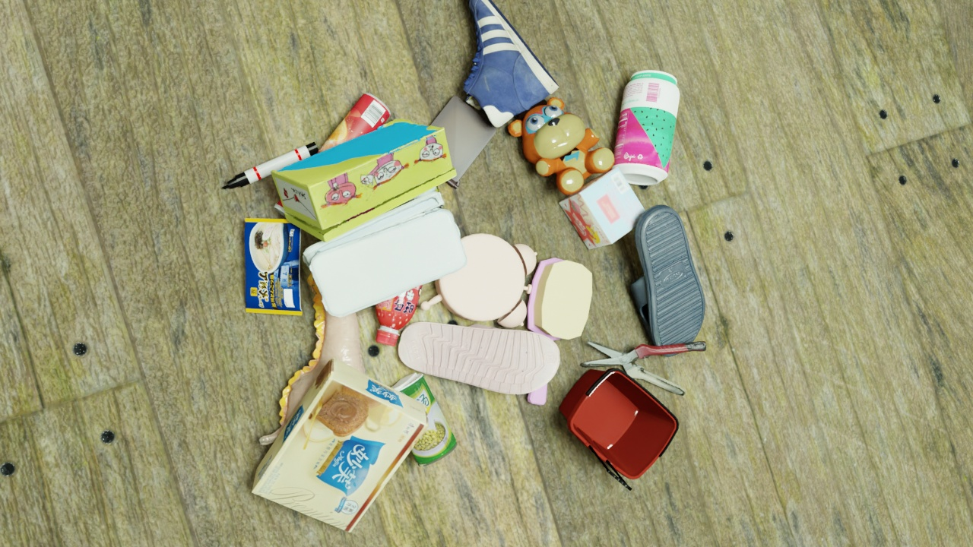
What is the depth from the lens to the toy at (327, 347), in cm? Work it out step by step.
Edge pixels: (311, 274), (259, 443)
Actual size across the view ~ 25.1 cm
Apparent size = sqrt((311 - 259)**2 + (443 - 274)**2) = 177 px
Focal length ~ 700 px
Distance = focal length * actual size / apparent size = 700 * 25.1 / 177 = 99.3 cm
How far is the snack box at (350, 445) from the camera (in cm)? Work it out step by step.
Edge pixels: (383, 385), (297, 512)
Actual size across the view ~ 20.7 cm
Apparent size = sqrt((383 - 297)**2 + (512 - 385)**2) = 153 px
Distance = focal length * actual size / apparent size = 700 * 20.7 / 153 = 94.7 cm
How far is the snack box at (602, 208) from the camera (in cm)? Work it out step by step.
Edge pixels: (575, 229), (634, 192)
Actual size across the view ~ 10.8 cm
Apparent size = sqrt((634 - 575)**2 + (229 - 192)**2) = 70 px
Distance = focal length * actual size / apparent size = 700 * 10.8 / 70 = 108.0 cm
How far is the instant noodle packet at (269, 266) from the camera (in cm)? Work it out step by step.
Edge pixels: (272, 219), (273, 313)
Actual size across the view ~ 13.4 cm
Apparent size = sqrt((273 - 272)**2 + (313 - 219)**2) = 94 px
Distance = focal length * actual size / apparent size = 700 * 13.4 / 94 = 99.8 cm
